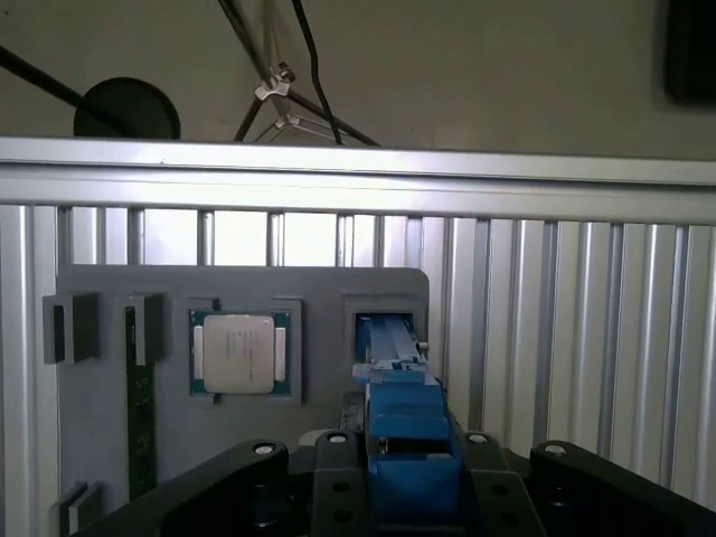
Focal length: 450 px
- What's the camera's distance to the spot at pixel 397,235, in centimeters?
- It's 25.8 centimeters away.
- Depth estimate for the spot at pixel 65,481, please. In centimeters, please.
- That's 24.4 centimeters.
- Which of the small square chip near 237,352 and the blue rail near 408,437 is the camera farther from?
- The small square chip is the more distant one.
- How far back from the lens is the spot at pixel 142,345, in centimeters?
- I'd say 22.1 centimeters.
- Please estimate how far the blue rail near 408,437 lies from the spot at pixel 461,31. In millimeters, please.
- I get 1178 millimeters.
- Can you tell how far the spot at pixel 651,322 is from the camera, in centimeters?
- It's about 26.7 centimeters away.
